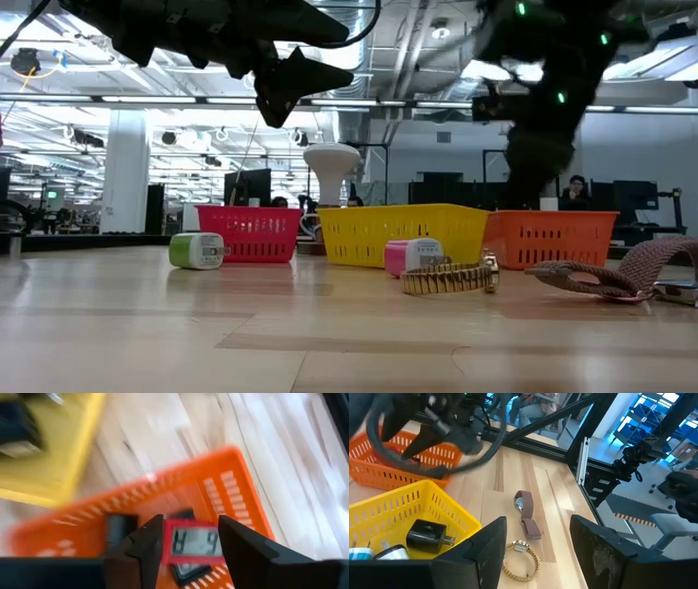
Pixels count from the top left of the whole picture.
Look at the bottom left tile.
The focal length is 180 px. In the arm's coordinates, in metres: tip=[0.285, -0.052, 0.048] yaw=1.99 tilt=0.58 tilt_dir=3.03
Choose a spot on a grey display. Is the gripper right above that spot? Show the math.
Grey display: at (197, 541)
Going straight down, the gripper lands at: (175, 520)
Error right in the image ~ 0.020 m
Error up in the image ~ -0.017 m
Image right, in the arm's axes = (cos(yaw), sin(yaw)) = (cos(1.99), sin(1.99)) = (-0.407, 0.913)
Image up, in the arm's axes = (-sin(yaw), cos(yaw)) = (-0.913, -0.407)
Move = error right * image right + error up * image up = 0.020 * (-0.407, 0.913) + (-0.017) * (-0.913, -0.407) = (0.007, 0.025) m
New position = tip + move = (0.285, -0.052) + (0.007, 0.025) = (0.292, -0.027) m
Distance to move = sqrt(0.007**2 + 0.025**2) = 0.026 m
Lined up (within 0.02 m)? 0.026 >= 0.02, so no
